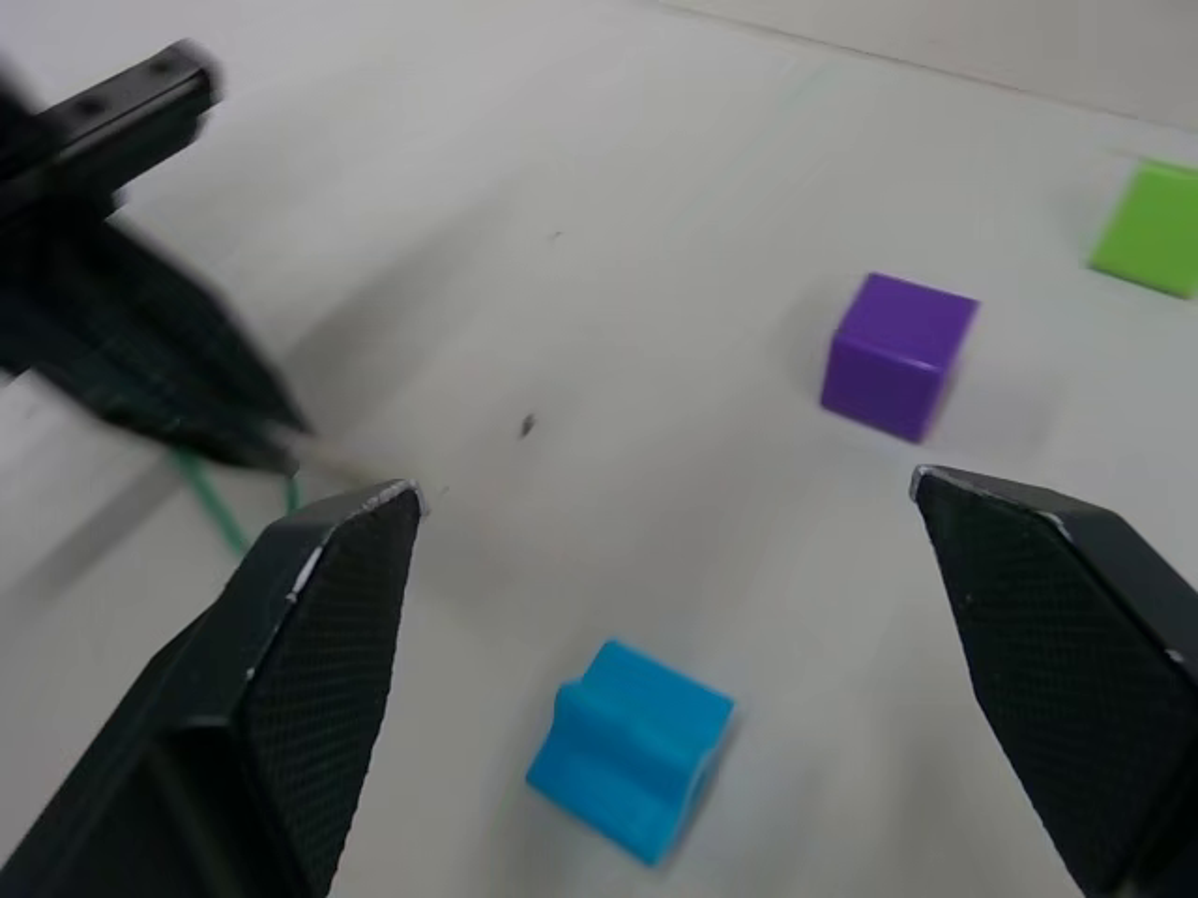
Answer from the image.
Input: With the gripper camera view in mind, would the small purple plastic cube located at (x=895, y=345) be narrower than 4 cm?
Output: yes
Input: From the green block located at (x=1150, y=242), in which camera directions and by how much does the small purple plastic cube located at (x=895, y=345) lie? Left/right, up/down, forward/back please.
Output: 9.1 cm to the left, 3.6 cm down and 3.7 cm back
